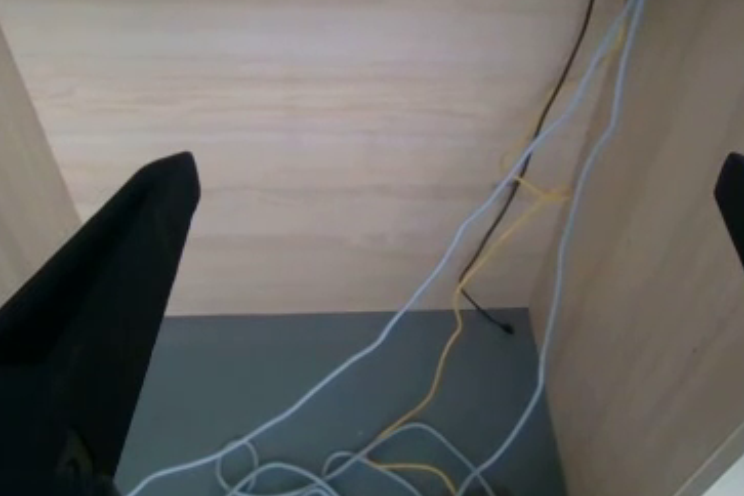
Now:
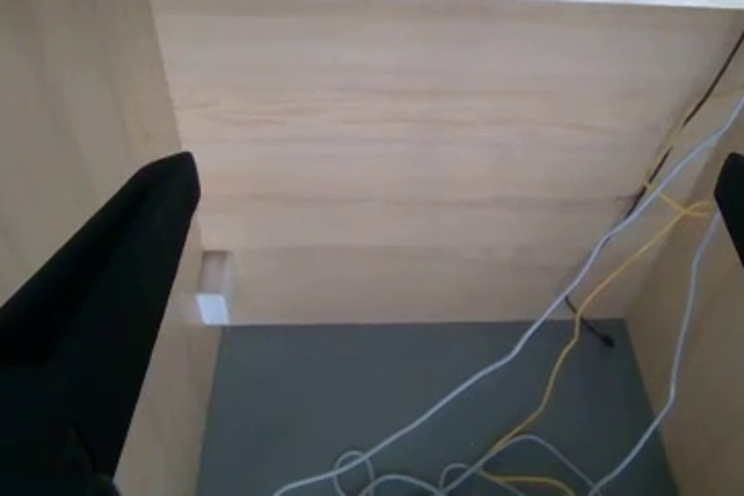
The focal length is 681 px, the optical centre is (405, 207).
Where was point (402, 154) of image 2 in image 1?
[267, 141]
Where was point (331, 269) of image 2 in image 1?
[219, 257]
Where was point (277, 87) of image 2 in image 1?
[126, 74]
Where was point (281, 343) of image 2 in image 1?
[179, 331]
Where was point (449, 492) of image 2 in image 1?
[330, 480]
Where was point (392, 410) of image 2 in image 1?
[282, 397]
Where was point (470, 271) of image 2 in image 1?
[360, 260]
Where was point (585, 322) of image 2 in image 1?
[479, 311]
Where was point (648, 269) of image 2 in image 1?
[541, 258]
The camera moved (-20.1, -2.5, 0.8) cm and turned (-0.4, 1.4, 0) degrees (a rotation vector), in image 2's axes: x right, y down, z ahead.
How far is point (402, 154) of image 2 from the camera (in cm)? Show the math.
Same point in image 1: (267, 141)
Lens distortion: small
With the camera's turn undone = (267, 141) rotated by (0.4, -1.4, 0) degrees = (249, 136)
Shift in x = 249 - 402 = -153 px
Pixels from centre = 249 - 405 = -156 px
Depth = (focal length * move right - pixels from centre * move ahead) / shift = (681 * (-20.1) - (-156) * 0.8) / (-153) = (-13688.1 - (-124.8)) / (-153) = -13563.3 / (-153) = 88.6 cm
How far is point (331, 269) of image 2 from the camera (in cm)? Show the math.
Same point in image 1: (219, 257)
Lens distortion: small
With the camera's turn undone = (219, 257) rotated by (0.4, -1.4, 0) degrees = (201, 253)
Shift in x = 201 - 331 = -130 px
Pixels from centre = 201 - 405 = -204 px
Depth = (focal length * move right - pixels from centre * move ahead) / shift = (681 * (-20.1) - (-204) * 0.8) / (-130) = (-13688.1 - (-163.2)) / (-130) = -13524.9 / (-130) = 104.0 cm
